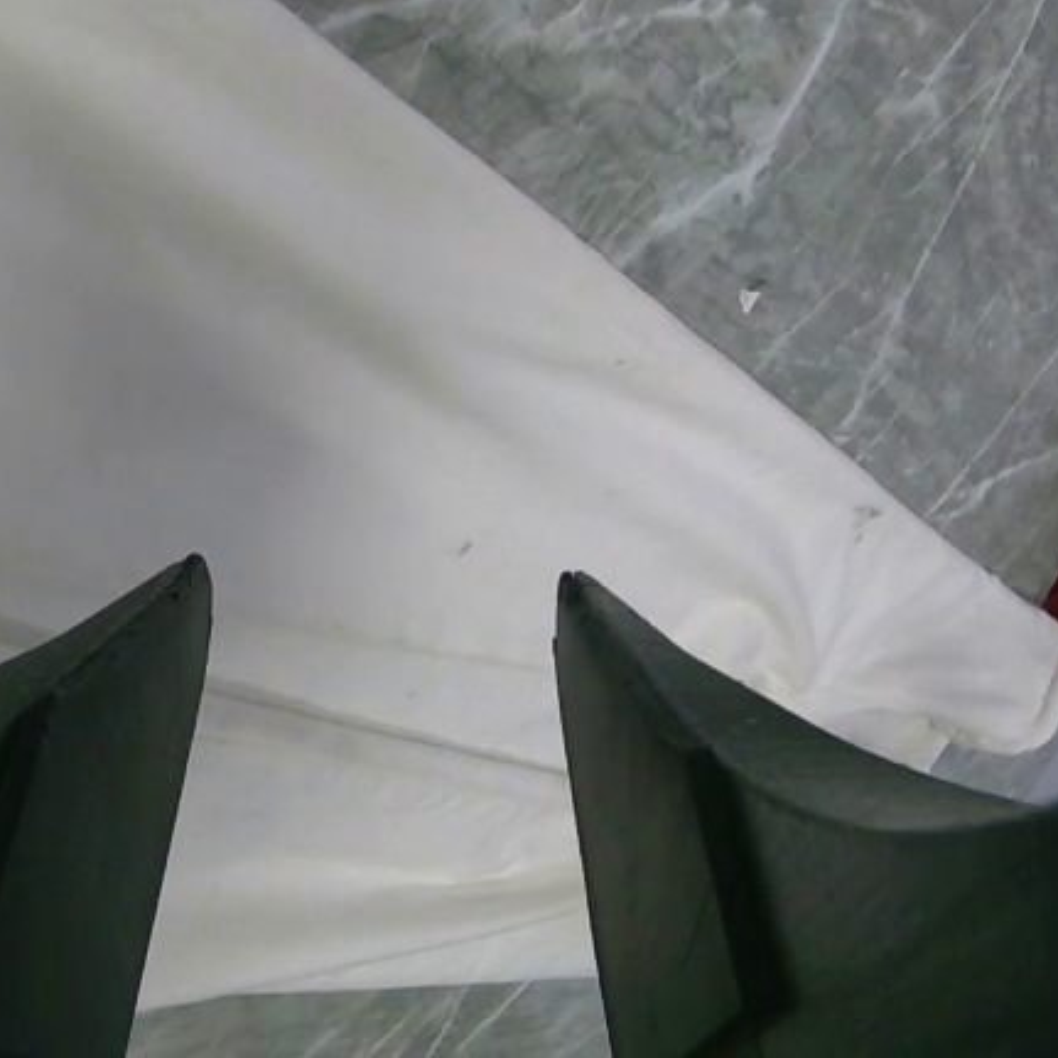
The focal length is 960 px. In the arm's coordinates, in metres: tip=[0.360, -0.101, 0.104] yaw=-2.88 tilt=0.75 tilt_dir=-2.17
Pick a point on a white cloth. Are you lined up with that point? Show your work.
White cloth: at (55, 278)
Spot straight below the gripper: (165, 415)
Gap right in the image ~ -0.020 m
Gap up in the image ~ 0.033 m
Image right, in the arm's axes = (cos(yaw), sin(yaw)) = (cos(-2.88), sin(-2.88)) = (-0.966, -0.259)
Image up, in the arm's axes = (-sin(yaw), cos(yaw)) = (0.259, -0.966)
Move = gap right * image right + gap up * image up = -0.020 * (-0.966, -0.259) + 0.033 * (0.259, -0.966) = (0.028, -0.027) m
New position = tip + move = (0.360, -0.101) + (0.028, -0.027) = (0.388, -0.128) m
Length of the move = sqrt(0.028**2 + (-0.027)**2) = 0.039 m
Lined up (within 0.02 m)? 0.039 >= 0.02, so no
